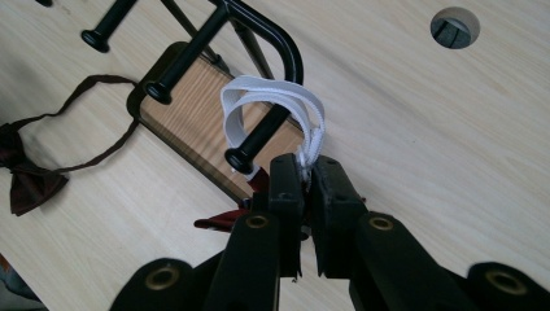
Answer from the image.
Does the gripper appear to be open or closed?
Closed or nearly closed
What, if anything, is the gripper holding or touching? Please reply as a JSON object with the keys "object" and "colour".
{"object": "looped strap", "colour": "white"}
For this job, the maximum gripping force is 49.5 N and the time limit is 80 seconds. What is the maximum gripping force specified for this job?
49.5 N
What's nearer the camera in this picture, the spot at pixel 260,132 or the surface at 509,206?
The spot at pixel 260,132.
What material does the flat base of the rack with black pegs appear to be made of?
Wood, or a wood-like material
